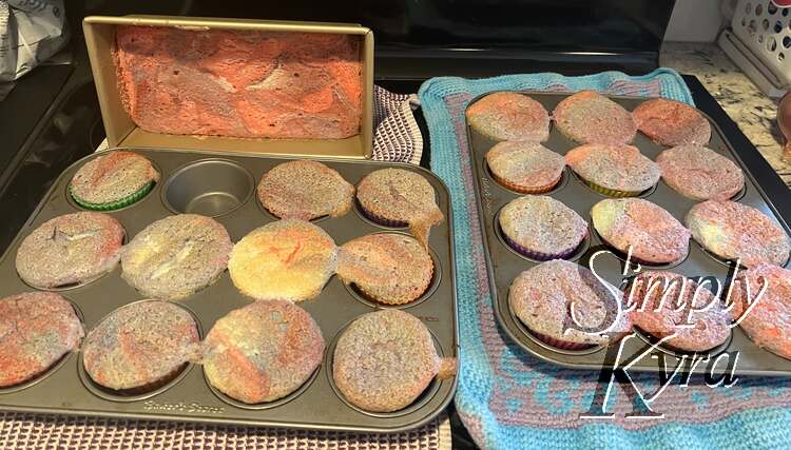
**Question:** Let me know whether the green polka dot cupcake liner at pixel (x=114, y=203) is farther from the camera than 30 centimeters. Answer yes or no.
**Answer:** Yes

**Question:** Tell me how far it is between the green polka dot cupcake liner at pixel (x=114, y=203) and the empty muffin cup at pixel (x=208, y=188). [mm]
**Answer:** 81 millimeters

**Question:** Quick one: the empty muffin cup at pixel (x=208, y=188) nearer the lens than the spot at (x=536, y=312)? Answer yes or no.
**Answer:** No

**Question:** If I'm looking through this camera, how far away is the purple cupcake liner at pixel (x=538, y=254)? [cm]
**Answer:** 58.1 centimeters

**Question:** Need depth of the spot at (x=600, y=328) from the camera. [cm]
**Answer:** 52.9 centimeters

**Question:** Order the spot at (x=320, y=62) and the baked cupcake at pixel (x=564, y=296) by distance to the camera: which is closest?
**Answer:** The baked cupcake at pixel (x=564, y=296)

